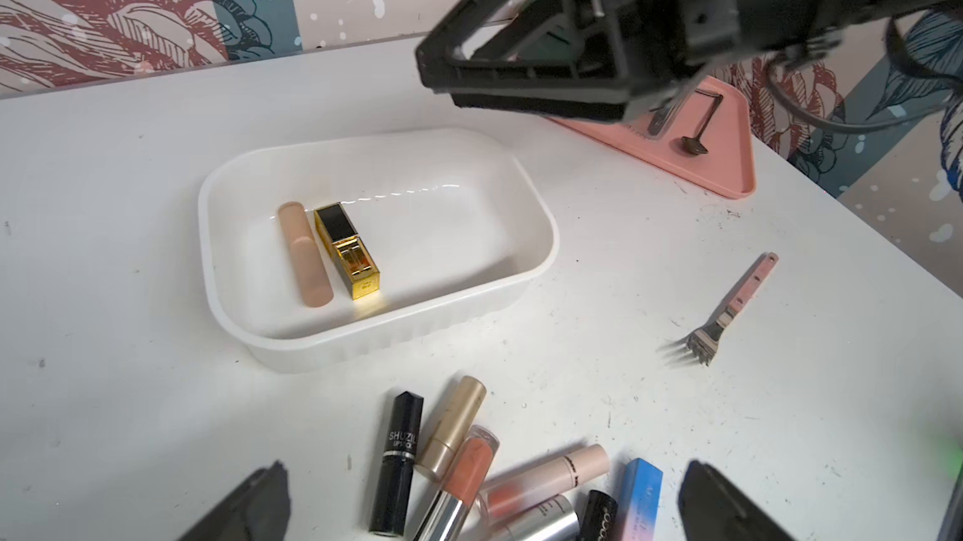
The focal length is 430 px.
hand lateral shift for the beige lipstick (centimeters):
14.0 to the left
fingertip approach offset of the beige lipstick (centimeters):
23.0
